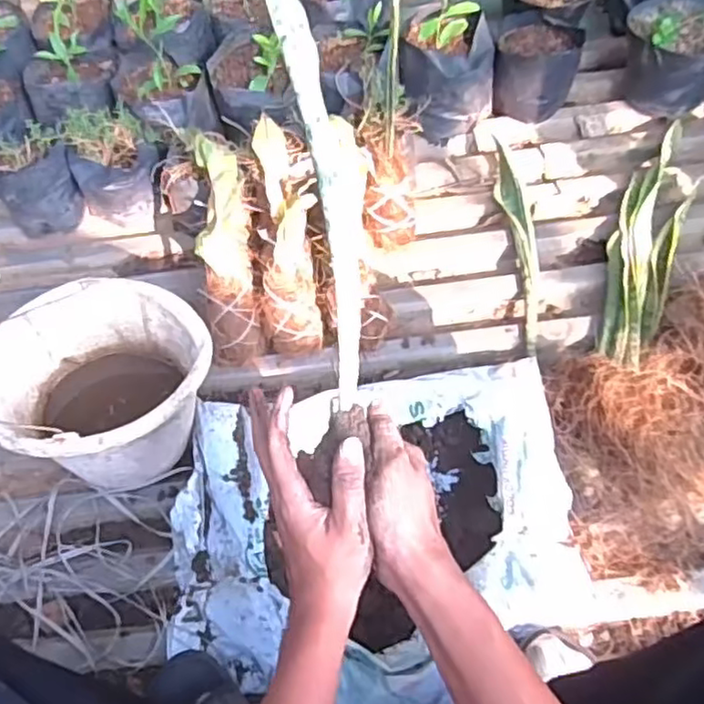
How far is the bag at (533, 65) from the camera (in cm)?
108.2
